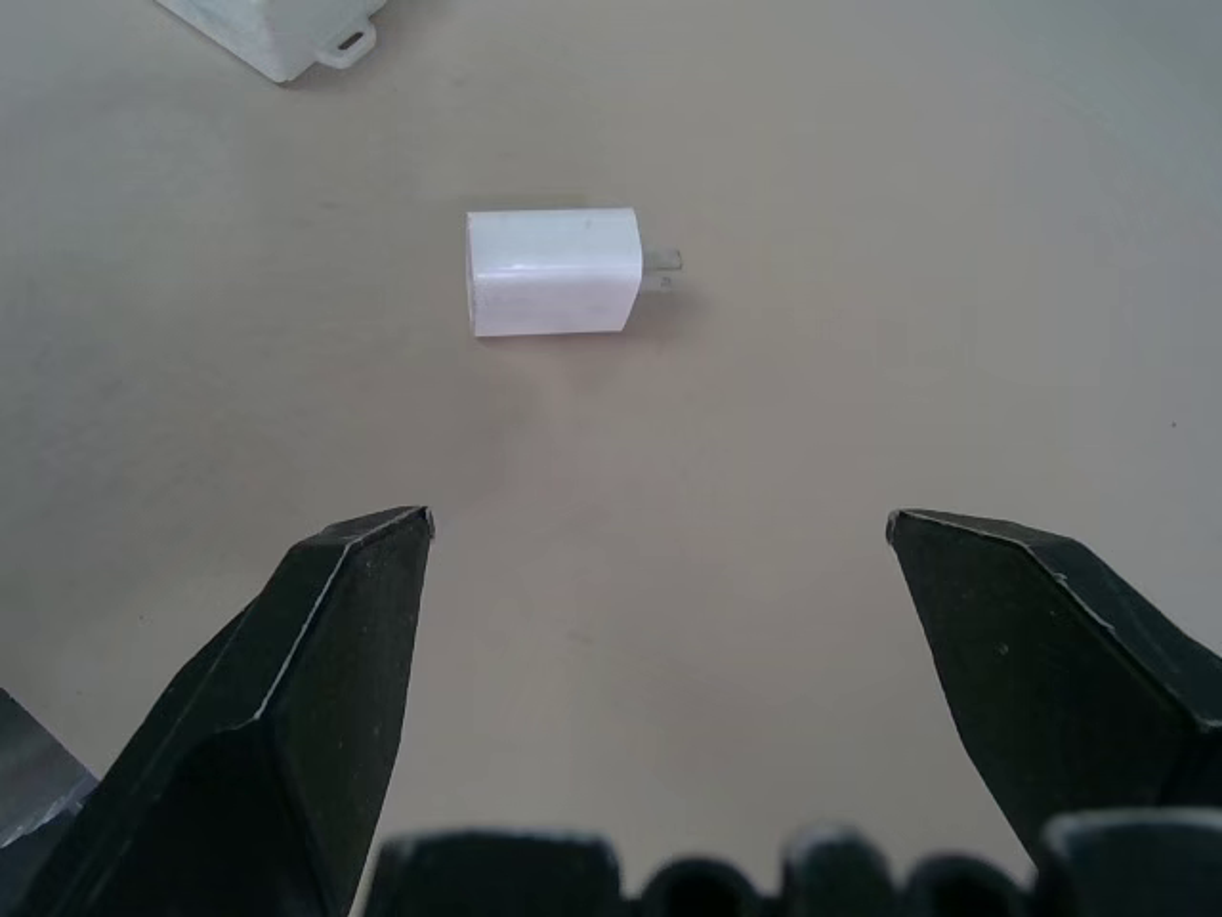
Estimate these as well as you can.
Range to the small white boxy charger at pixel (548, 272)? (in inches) 7.9 inches
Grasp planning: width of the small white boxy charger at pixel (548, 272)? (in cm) 3.4 centimeters
